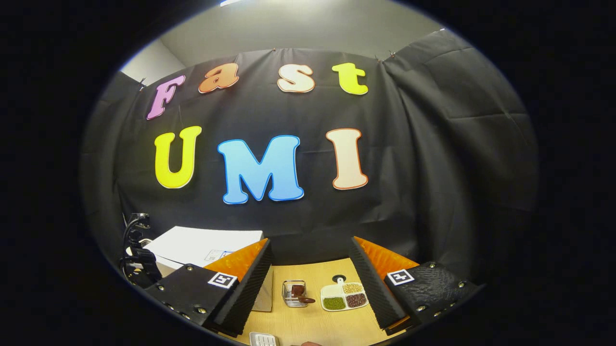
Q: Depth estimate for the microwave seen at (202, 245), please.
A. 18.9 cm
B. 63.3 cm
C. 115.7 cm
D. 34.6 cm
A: D
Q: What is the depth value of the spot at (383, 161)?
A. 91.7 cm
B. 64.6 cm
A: B
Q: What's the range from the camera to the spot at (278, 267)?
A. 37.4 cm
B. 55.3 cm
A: B
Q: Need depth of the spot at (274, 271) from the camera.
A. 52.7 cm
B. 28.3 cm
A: A
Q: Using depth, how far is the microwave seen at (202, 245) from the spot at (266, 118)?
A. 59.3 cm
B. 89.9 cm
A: A
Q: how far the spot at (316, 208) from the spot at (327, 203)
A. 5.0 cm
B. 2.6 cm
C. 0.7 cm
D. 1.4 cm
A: A
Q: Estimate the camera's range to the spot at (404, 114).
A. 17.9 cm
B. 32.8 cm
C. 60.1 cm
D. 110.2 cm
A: C
